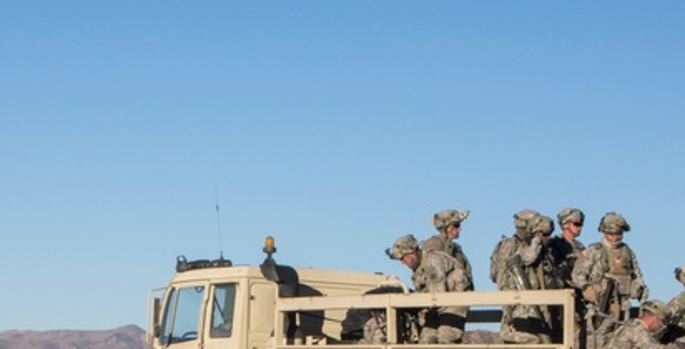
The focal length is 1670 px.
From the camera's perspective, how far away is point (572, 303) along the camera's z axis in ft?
43.2

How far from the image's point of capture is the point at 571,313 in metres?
13.2

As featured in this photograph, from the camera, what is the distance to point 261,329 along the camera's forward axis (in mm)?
17016

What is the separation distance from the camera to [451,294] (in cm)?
1436

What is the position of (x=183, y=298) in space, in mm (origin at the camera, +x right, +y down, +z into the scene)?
(-1691, 1323, 17799)

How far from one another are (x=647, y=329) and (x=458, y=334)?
7.43ft

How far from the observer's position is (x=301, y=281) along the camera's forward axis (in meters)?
17.4

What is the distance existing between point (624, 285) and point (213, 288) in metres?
4.55

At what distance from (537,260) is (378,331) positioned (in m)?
1.85

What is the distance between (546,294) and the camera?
13.4 metres

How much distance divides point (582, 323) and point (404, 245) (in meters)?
2.39

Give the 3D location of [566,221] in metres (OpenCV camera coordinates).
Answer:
(2.00, 0.43, 15.34)

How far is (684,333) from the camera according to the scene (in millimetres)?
14028

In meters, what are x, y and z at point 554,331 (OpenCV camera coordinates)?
(1.79, 1.34, 14.46)

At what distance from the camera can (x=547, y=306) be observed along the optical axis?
567 inches

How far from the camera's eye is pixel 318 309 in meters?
16.3

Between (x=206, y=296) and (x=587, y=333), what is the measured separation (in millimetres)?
4676
